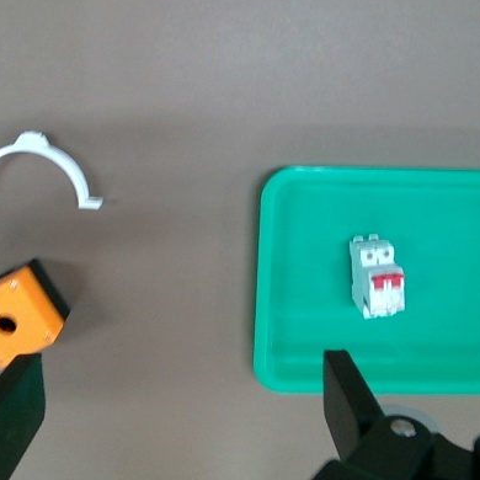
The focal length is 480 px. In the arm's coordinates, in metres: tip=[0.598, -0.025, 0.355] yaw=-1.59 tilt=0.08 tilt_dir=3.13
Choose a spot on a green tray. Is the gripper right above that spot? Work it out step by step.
Green tray: at (312, 357)
Spot straight below the gripper: (201, 177)
Gap right in the image ≈ 0.128 m
Gap up in the image ≈ -0.221 m
Image right, in the arm's axes = (cos(yaw), sin(yaw)) = (cos(-1.59), sin(-1.59)) = (-0.019, -1.000)
Image up, in the arm's axes = (-sin(yaw), cos(yaw)) = (1.000, -0.019)
Move = gap right × image right + gap up × image up = 0.128 × (-0.019, -1.000) + (-0.221) × (1.000, -0.019) = (-0.223, -0.124) m
Goal = tip + move = (0.598, -0.025) + (-0.223, -0.124) = (0.375, -0.149) m
Length of the move = √((-0.223)² + (-0.124)²) = 0.255 m
Lined up (within 0.02 m)? 0.255 ≥ 0.02, so no
